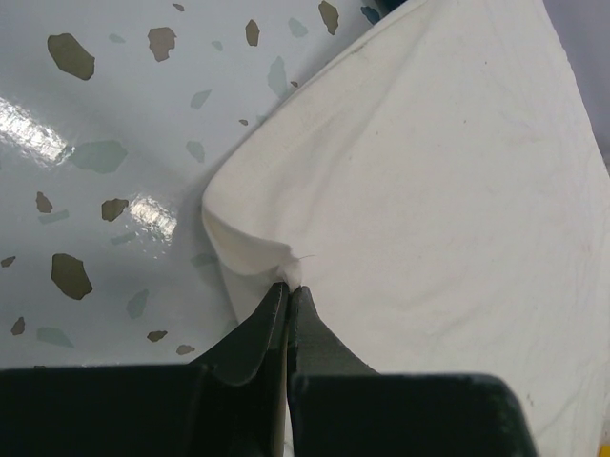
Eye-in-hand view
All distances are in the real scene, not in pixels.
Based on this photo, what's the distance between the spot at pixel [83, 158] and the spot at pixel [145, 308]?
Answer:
Best guess: 7.2 cm.
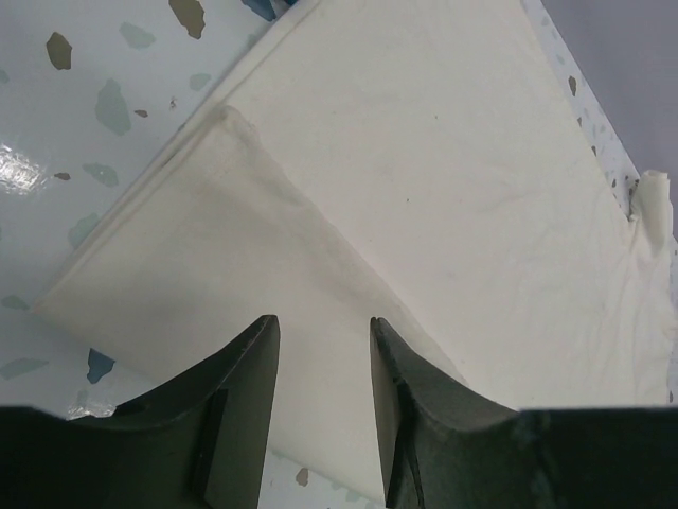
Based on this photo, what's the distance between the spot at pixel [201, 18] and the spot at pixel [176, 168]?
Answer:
Best guess: 7.3 cm.
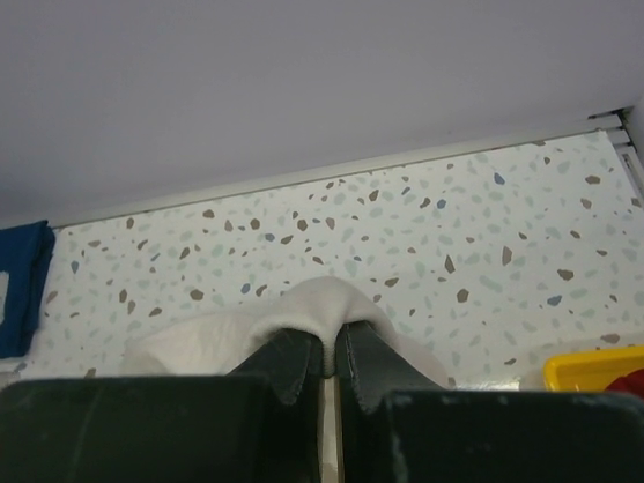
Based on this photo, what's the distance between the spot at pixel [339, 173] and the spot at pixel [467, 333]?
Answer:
Best guess: 29.3 cm.
